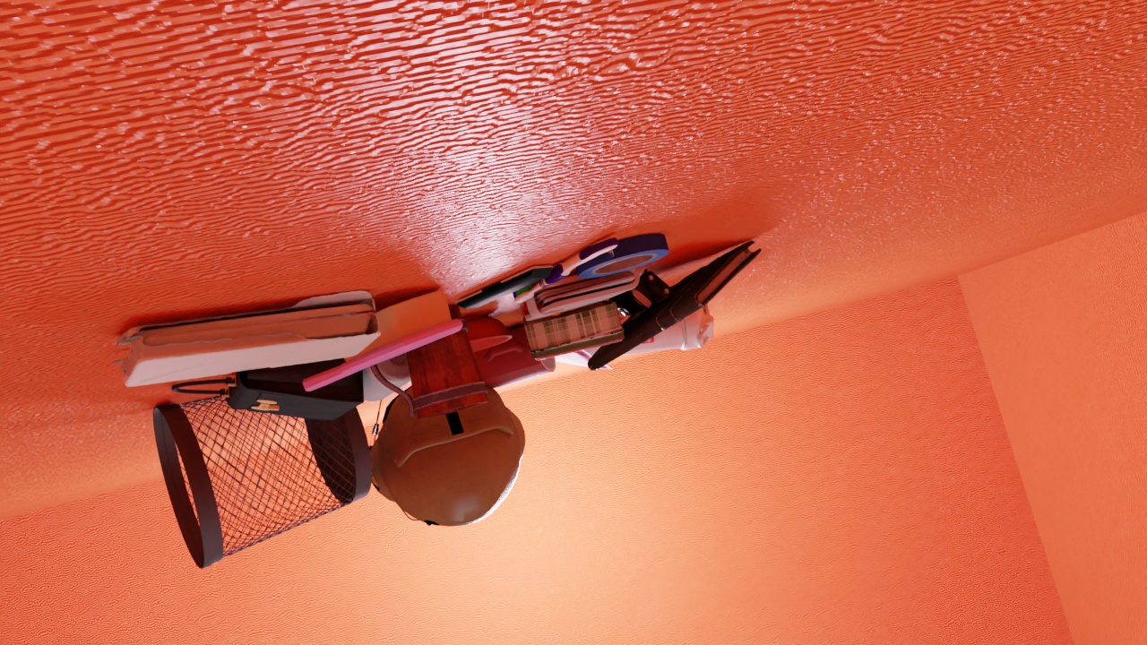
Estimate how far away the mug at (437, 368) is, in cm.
90.3
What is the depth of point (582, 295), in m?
0.890
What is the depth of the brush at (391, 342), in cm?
83.0
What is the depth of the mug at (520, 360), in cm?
121.1
